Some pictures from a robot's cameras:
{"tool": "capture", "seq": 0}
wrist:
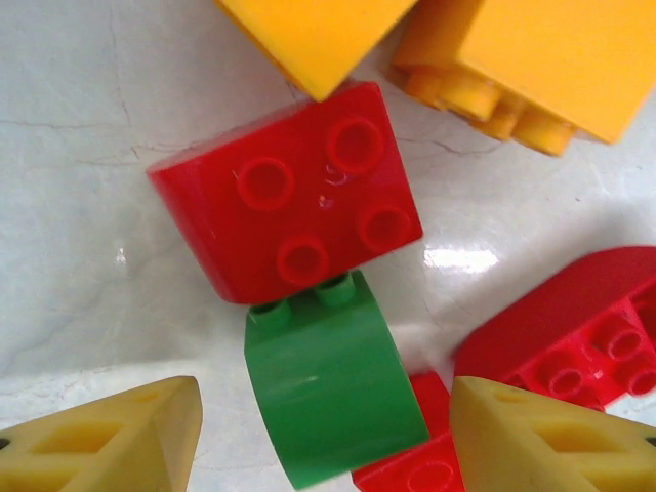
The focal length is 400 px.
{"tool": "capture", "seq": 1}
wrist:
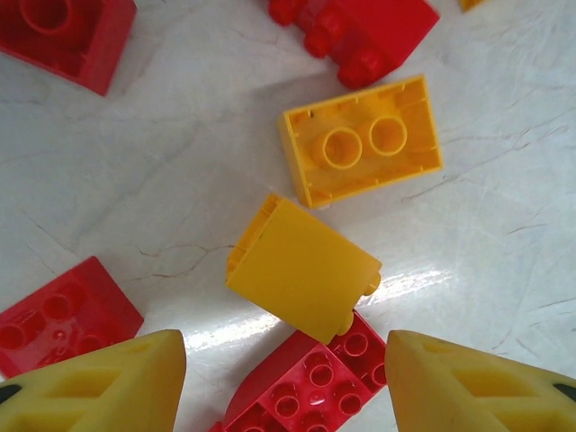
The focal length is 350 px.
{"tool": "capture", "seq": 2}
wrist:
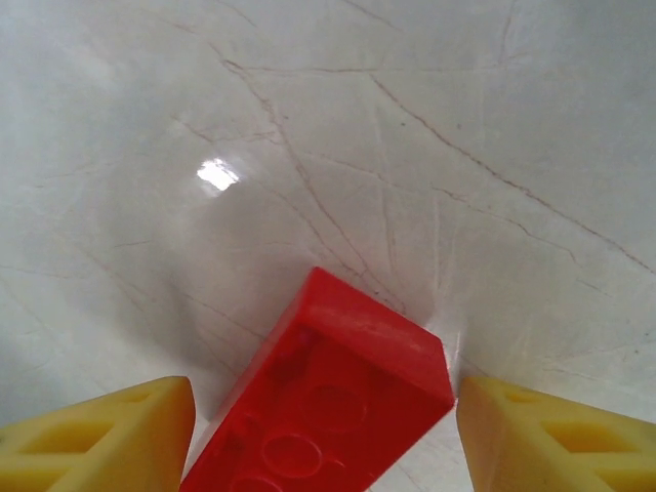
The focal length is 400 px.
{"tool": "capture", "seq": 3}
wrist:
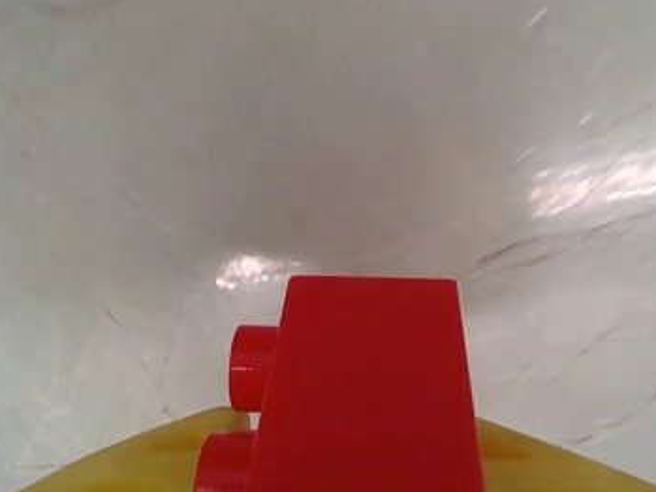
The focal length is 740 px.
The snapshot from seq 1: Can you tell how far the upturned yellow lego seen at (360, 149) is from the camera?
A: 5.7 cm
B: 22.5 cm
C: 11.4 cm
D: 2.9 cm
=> C: 11.4 cm
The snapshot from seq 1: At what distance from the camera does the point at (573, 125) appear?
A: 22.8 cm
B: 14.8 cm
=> B: 14.8 cm
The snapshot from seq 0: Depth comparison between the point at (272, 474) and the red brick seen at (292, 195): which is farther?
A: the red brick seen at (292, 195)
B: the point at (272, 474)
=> B: the point at (272, 474)
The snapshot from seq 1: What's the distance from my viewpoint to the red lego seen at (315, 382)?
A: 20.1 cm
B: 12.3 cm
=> B: 12.3 cm
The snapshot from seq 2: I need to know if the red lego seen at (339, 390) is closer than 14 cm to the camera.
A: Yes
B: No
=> A: Yes
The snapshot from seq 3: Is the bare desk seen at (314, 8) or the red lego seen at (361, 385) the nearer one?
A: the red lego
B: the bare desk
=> A: the red lego
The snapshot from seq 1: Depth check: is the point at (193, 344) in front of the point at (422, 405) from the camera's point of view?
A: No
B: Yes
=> A: No
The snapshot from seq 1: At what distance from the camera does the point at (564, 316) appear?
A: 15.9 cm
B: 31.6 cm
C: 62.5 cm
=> A: 15.9 cm
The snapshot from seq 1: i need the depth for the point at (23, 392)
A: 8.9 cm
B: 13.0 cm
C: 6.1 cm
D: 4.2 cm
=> C: 6.1 cm
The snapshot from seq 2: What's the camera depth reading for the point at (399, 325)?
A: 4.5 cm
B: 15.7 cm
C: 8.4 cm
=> C: 8.4 cm
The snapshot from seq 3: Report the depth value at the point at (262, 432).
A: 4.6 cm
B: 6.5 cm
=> B: 6.5 cm
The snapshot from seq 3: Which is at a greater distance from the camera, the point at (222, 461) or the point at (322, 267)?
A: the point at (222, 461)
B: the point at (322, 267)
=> B: the point at (322, 267)
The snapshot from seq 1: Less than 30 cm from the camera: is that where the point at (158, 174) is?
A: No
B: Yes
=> B: Yes
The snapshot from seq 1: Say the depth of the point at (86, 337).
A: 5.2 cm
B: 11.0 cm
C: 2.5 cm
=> B: 11.0 cm
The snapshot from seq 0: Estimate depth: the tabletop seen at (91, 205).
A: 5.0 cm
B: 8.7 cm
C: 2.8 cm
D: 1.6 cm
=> B: 8.7 cm
